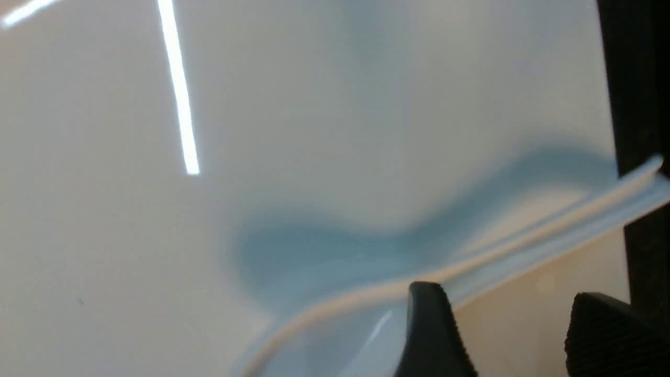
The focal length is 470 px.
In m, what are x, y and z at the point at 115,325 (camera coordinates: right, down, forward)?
(-0.078, 0.046, 0.167)

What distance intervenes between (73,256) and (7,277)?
0.076 feet

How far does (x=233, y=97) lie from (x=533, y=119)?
0.353ft

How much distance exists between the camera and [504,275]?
0.569ft

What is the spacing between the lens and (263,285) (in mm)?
170

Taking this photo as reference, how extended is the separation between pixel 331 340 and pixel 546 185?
0.10 meters

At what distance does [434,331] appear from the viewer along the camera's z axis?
0.09 metres

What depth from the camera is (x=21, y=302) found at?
0.535 feet

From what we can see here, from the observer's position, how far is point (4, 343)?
6.45 inches

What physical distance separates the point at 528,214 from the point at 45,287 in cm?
17.3

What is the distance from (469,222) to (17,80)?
163 millimetres

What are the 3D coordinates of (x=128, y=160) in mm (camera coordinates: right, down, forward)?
(-72, -12, 163)

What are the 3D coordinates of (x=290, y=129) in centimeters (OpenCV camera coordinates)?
(-1.7, -2.3, 16.7)

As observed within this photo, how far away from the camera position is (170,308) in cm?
16.8

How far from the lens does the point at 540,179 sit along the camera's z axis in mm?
174

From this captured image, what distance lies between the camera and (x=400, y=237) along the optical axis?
0.17m

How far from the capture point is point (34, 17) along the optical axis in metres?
0.16
